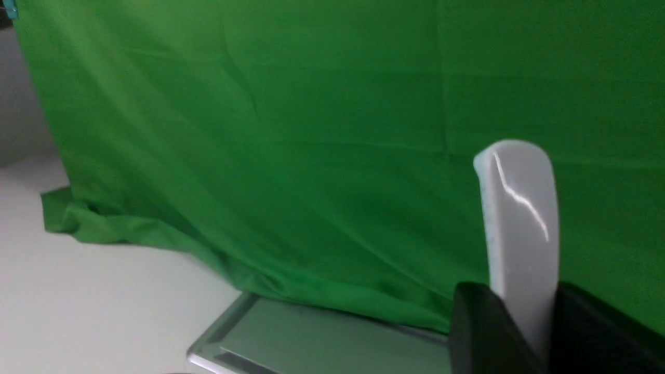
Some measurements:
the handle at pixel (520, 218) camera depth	11.5cm
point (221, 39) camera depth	39.3cm
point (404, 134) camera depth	35.1cm
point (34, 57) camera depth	51.8cm
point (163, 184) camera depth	51.2cm
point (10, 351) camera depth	41.7cm
